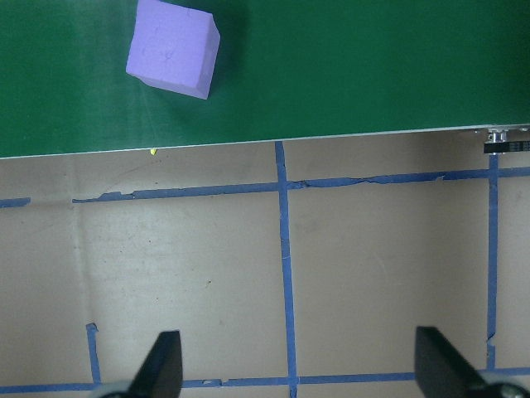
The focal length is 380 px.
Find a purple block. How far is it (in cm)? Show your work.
Location: (173, 48)
Edge pixels: (132, 39), (216, 57)
Apparent size = √((216 − 132)² + (57 − 39)²) = 86 px
Physical size ≈ 7.2 cm
Distance = focal length × physical size ÷ apparent size = 380 × 7.2 ÷ 86 = 31.8 cm
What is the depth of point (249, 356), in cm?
47.5
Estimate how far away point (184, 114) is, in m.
0.367
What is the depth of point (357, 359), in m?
0.470
